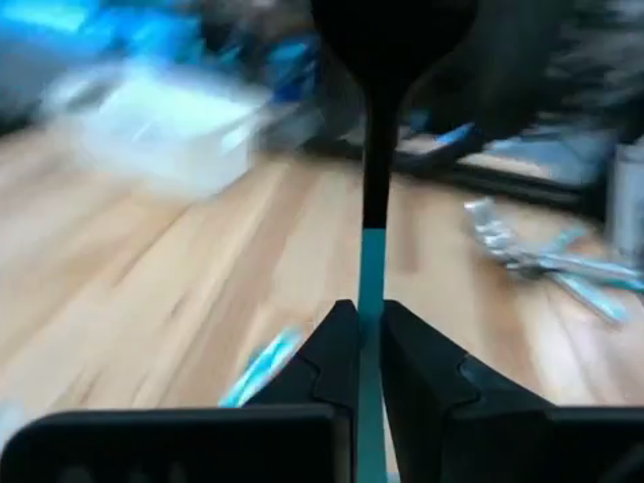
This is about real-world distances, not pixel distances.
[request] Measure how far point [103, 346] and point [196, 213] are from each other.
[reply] 18.4 cm
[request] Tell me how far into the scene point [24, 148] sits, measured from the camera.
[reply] 52.0 cm
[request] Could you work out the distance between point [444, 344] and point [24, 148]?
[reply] 59.4 cm
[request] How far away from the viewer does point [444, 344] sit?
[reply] 8.0 cm
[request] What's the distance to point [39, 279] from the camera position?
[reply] 33.8 cm
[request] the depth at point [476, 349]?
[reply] 33.1 cm
